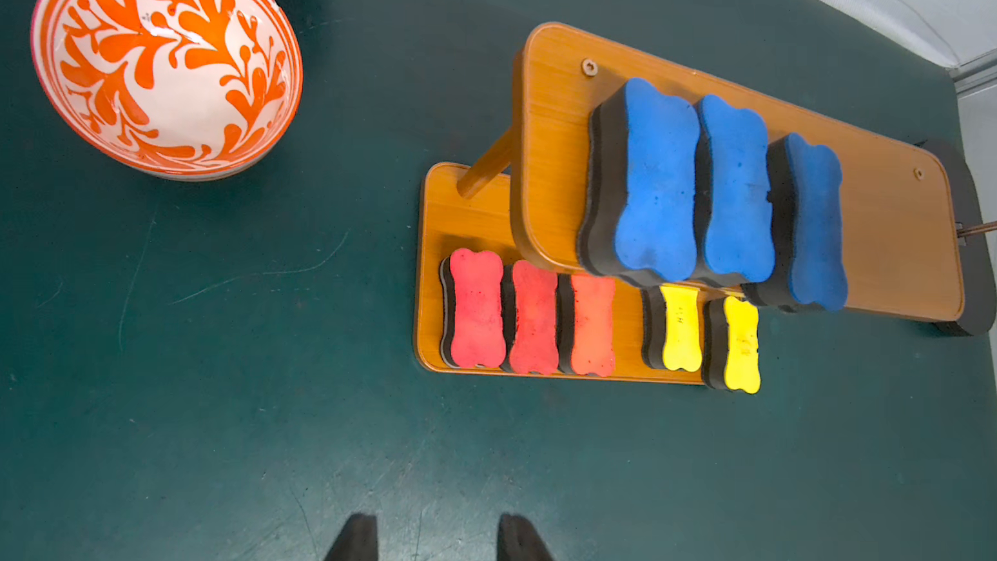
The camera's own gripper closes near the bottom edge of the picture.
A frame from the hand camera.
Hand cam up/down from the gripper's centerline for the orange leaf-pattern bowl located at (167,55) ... Up
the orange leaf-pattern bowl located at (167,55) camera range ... 24 centimeters
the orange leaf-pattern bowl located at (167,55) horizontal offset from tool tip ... Left by 15 centimeters
